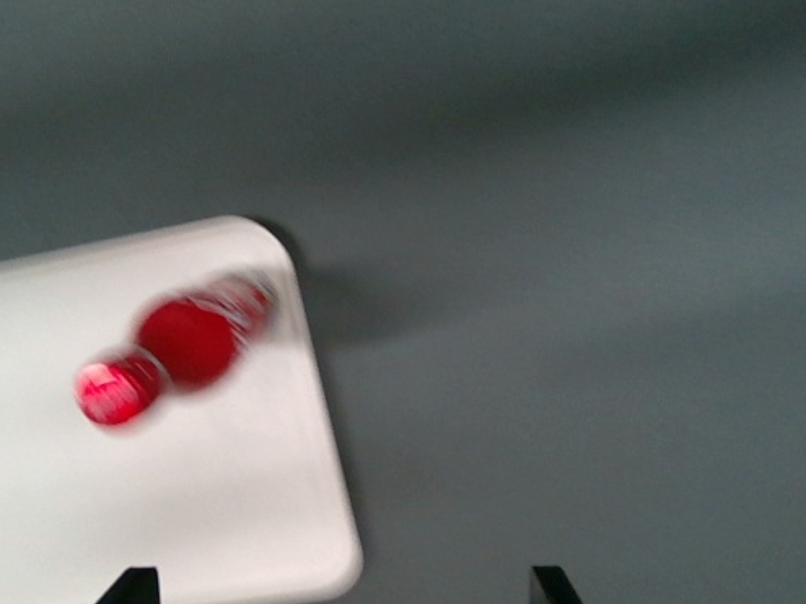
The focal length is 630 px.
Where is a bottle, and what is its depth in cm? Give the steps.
Location: (197, 331)
Opposite edges: (155, 304), (193, 389)
Size in pixels = √((193 − 155)² + (389 − 304)²) = 93 px
Real size ≈ 4.2 cm
Distance = focal length × real size ÷ size in pixels = 630 × 4.2 ÷ 93 = 28.5 cm
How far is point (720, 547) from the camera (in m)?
0.440
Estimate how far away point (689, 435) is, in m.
0.418
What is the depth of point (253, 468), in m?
0.430
